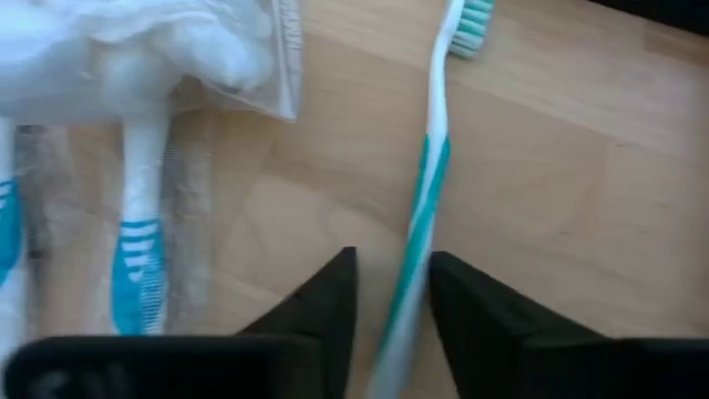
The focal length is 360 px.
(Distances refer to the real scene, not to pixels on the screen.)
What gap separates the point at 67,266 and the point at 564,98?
0.583 ft

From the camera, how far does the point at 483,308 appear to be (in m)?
0.07

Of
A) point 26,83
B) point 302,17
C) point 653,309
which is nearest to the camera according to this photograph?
point 26,83

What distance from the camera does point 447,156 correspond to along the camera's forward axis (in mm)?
116

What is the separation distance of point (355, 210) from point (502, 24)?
97mm

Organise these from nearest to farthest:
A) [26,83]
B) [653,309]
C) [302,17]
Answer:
[26,83]
[653,309]
[302,17]

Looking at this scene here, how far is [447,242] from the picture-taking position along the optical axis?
0.11 m

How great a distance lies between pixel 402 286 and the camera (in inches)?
4.07

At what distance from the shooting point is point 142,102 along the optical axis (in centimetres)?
10.1

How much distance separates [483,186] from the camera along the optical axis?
0.401ft

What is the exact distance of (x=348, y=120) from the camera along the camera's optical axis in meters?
0.12

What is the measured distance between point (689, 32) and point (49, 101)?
222 millimetres

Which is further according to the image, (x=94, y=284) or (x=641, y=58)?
(x=641, y=58)

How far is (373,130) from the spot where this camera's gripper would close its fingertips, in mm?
45

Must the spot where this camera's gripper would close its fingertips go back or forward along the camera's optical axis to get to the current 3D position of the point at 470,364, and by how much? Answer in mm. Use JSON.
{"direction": "back", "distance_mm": 33}

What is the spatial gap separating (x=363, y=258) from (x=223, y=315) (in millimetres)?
44

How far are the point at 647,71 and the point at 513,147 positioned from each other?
0.223 ft

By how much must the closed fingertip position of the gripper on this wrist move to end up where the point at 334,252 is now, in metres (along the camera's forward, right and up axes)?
(0.000, -0.017, 0.003)

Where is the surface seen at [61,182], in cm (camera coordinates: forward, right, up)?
(11.2, -9.3, 0.6)

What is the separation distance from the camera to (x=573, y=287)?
0.11 meters

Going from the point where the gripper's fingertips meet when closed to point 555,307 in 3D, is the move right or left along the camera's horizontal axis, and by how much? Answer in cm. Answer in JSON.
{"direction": "right", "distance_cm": 5.1}

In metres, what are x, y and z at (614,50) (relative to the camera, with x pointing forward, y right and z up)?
(0.141, 0.102, 0.060)

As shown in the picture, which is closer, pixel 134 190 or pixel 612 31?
pixel 134 190

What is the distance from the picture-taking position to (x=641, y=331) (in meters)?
0.11

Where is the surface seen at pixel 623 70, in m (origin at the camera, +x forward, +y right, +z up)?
(0.139, 0.104, 0.051)

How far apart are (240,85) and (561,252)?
11.2 cm

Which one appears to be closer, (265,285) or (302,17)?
(265,285)
